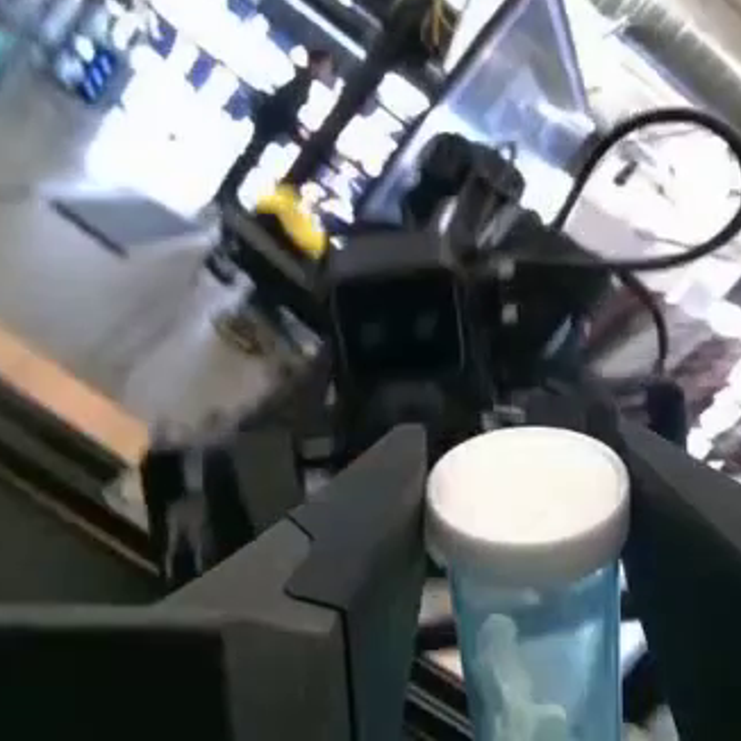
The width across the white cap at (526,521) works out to 2.4 cm.
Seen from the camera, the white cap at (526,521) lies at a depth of 8.9 cm.
